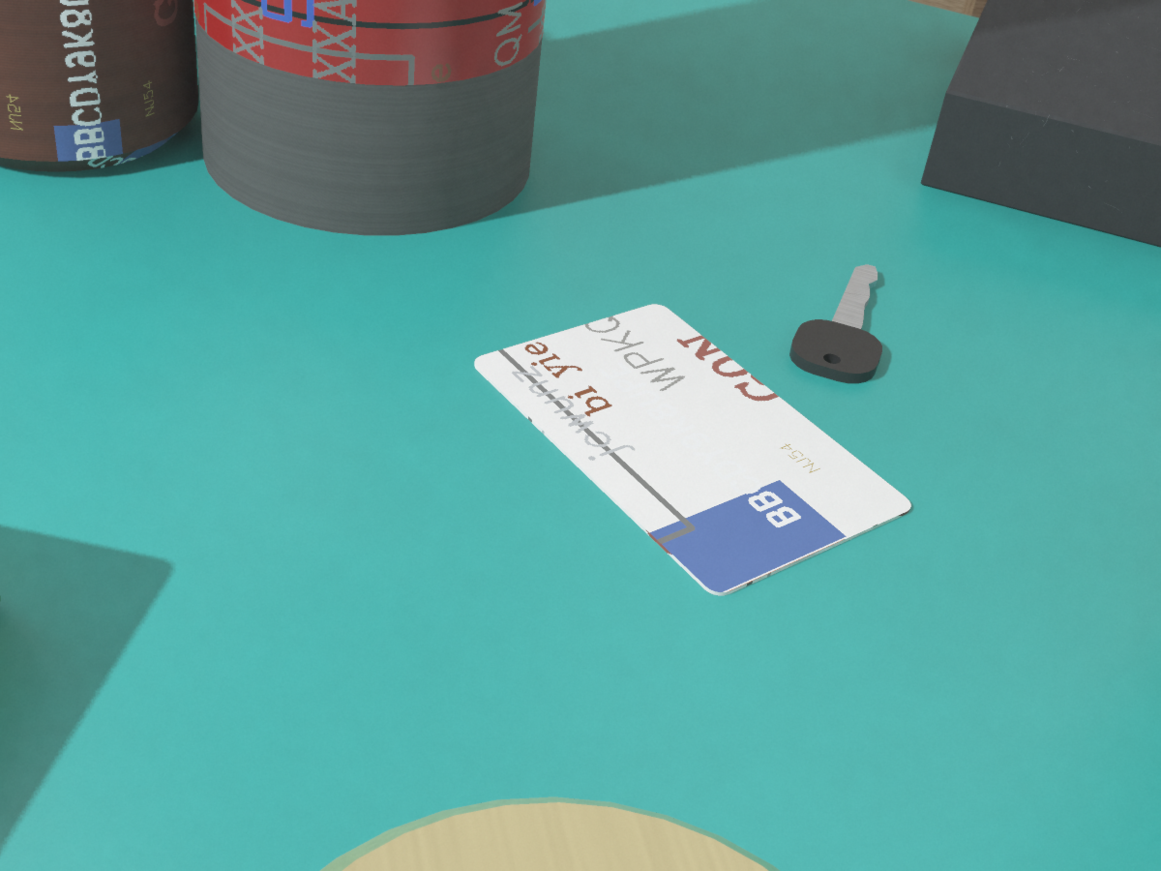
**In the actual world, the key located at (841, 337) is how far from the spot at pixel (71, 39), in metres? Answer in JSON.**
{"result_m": 0.196}

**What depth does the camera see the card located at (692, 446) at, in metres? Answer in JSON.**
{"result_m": 0.299}

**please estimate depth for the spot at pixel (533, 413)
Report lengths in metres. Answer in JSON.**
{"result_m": 0.302}

